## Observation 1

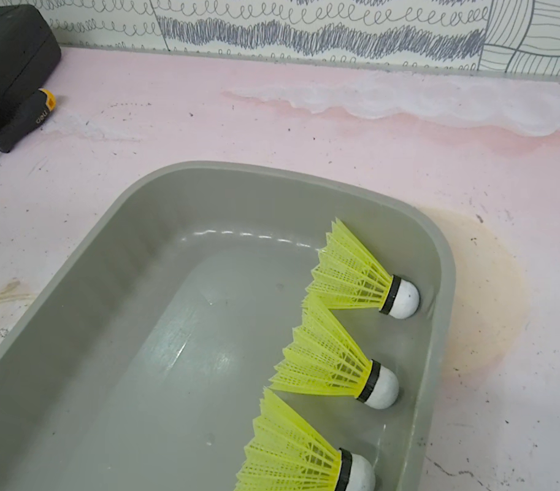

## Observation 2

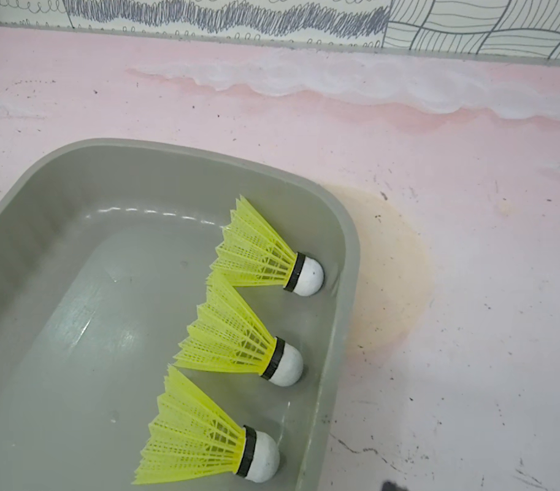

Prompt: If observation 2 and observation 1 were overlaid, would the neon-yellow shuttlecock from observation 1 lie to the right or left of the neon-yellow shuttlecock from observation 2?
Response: Right

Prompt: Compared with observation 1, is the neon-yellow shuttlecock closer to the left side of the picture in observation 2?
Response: Yes

